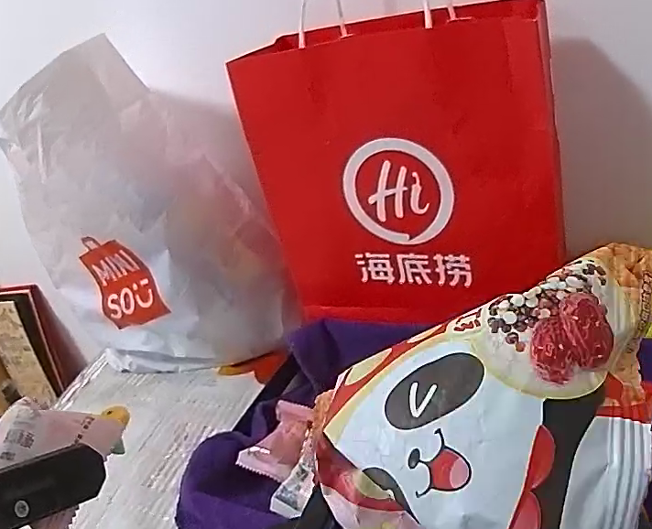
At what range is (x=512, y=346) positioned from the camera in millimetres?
83

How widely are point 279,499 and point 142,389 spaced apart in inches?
9.96

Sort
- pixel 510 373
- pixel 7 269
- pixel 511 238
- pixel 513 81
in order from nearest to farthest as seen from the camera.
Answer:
1. pixel 510 373
2. pixel 513 81
3. pixel 511 238
4. pixel 7 269

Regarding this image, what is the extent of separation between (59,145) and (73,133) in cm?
1.5

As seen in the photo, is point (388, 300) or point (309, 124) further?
point (388, 300)

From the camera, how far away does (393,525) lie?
85 mm

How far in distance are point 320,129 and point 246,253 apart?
0.151 meters

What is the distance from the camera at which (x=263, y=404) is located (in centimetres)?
40.9

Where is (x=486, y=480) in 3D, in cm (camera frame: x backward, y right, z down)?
(-7.6, 2.3, 3.2)

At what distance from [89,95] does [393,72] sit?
0.815ft

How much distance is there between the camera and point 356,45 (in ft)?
1.168

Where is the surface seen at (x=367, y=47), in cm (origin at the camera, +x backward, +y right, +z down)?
(-35.4, 2.1, -14.3)

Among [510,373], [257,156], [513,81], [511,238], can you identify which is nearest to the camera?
[510,373]

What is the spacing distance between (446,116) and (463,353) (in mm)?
298

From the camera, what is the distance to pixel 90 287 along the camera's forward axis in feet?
1.764

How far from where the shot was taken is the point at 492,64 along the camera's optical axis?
1.058ft

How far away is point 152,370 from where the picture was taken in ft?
1.839

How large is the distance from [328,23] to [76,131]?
22.9 centimetres

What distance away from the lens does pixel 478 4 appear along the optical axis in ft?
1.288

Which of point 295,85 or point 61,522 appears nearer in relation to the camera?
point 61,522

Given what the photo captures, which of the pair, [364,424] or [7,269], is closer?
[364,424]

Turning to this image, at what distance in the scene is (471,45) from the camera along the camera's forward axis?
1.056ft

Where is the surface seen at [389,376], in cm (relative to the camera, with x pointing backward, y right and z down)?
(-9.1, 1.0, 1.8)
